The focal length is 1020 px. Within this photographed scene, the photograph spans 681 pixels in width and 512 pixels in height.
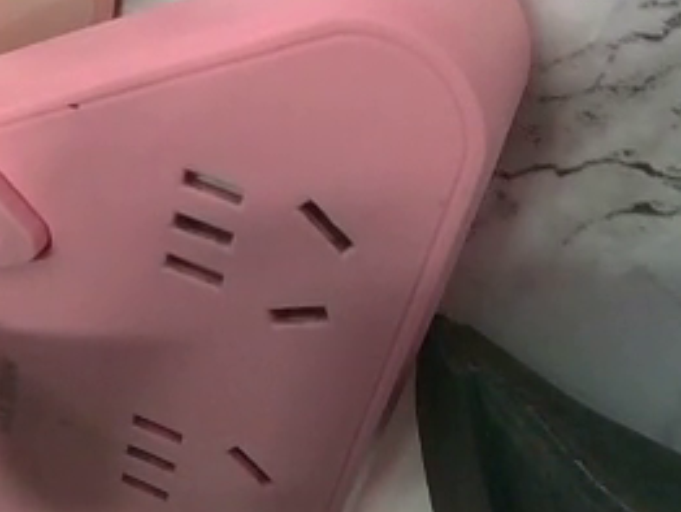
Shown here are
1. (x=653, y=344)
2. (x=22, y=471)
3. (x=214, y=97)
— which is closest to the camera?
(x=214, y=97)

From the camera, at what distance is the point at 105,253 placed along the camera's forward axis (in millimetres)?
126

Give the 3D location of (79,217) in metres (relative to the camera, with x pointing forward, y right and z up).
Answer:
(0.124, -0.032, 0.005)

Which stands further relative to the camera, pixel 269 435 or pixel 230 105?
pixel 269 435

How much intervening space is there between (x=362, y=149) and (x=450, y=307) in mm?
51

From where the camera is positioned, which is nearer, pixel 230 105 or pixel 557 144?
pixel 230 105

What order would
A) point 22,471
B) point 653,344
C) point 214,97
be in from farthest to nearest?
1. point 22,471
2. point 653,344
3. point 214,97

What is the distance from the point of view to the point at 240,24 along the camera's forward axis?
10.7 cm

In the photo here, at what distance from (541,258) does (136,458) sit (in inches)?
2.53

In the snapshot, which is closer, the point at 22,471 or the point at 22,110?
the point at 22,110

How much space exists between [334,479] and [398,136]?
0.176 feet

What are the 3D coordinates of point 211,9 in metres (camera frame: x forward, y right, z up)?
(0.114, -0.015, 0.028)

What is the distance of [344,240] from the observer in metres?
0.118

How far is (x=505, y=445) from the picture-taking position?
0.352 ft

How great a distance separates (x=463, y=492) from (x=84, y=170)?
61mm

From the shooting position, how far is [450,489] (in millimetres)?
136

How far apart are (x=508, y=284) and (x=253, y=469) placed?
0.044 m

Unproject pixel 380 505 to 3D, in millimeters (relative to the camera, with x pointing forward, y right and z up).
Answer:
(177, 7, -42)

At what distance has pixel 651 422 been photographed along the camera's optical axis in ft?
0.443

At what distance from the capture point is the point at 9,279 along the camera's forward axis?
0.134 meters

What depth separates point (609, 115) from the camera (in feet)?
0.414

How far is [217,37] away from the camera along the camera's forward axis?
0.107 metres
